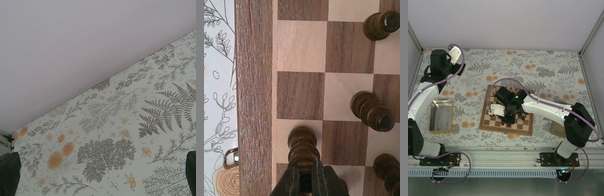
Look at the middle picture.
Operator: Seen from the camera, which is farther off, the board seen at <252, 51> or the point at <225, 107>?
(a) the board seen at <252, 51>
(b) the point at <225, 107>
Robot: (b) the point at <225, 107>
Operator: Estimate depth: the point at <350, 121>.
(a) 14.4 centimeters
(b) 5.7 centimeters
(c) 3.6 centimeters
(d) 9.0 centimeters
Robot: (a) 14.4 centimeters
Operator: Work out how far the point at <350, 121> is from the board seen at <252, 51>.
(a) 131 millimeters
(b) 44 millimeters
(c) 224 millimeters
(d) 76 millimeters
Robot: (d) 76 millimeters
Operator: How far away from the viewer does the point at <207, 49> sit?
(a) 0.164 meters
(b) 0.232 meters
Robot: (a) 0.164 meters
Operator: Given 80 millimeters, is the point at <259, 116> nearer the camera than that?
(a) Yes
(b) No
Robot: (b) No
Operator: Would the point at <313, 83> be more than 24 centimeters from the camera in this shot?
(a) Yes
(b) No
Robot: (b) No
